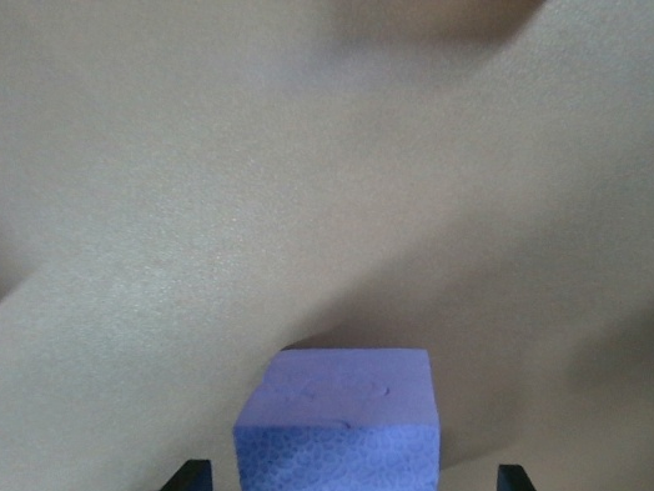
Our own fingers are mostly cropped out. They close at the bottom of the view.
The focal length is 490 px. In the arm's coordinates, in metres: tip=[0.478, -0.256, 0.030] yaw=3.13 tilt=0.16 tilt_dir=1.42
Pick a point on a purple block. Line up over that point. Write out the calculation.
Purple block: at (338, 489)
Spot straight below the gripper: (355, 488)
Offset right in the picture ≈ -0.002 m
Offset up in the picture ≈ 0.015 m
Picture right, in the arm's axes = (cos(yaw), sin(yaw)) = (cos(3.13), sin(3.13)) = (-1.000, 0.012)
Picture up, in the arm's axes = (-sin(yaw), cos(yaw)) = (-0.012, -1.000)
Move = offset right · picture right + offset up · picture up = -0.002 · (-1.000, 0.012) + 0.015 · (-0.012, -1.000) = (0.002, -0.015) m
New position = tip + move = (0.478, -0.256) + (0.002, -0.015) = (0.480, -0.271) m
Distance to move = √(0.002² + (-0.015)²) = 0.015 m
Lined up to begin with (within 0.02 m)? 0.015 < 0.02, so yes
